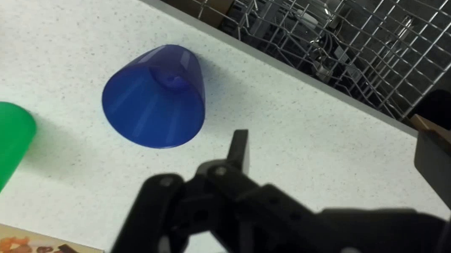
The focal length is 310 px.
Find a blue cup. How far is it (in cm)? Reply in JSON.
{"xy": [153, 96], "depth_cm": 29.9}
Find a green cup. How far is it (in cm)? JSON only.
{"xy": [16, 120], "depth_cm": 30.5}
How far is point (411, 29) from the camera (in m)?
0.592
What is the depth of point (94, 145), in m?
0.349
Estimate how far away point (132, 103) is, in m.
0.263
